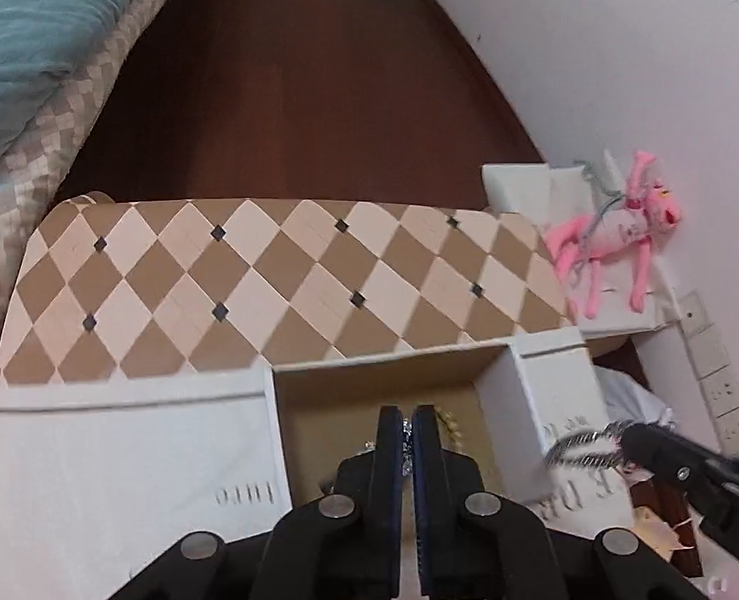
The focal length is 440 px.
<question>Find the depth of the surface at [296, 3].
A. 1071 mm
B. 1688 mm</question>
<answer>B.</answer>
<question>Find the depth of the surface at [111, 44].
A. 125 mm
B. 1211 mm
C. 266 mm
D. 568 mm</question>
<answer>D.</answer>
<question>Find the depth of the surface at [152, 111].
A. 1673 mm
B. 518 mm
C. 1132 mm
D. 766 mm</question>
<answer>C.</answer>
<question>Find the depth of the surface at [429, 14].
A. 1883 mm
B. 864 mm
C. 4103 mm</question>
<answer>A.</answer>
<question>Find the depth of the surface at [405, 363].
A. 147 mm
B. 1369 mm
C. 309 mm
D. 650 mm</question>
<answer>C.</answer>
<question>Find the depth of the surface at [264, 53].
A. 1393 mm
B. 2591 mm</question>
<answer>A.</answer>
